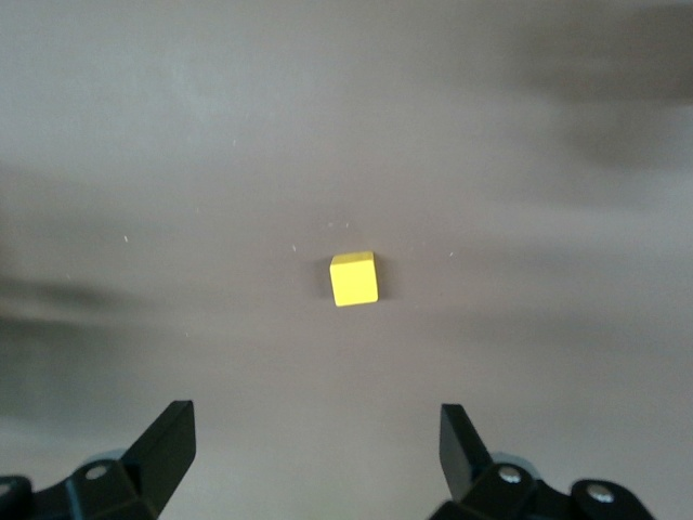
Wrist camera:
The lateral and vertical move bringing the gripper in line with the yellow block at pixel [352, 271] is 17 mm right and 13 mm up.
Counting only the direction the gripper points, the yellow block at pixel [352, 271] is ahead of the jaw tips by 314 mm.
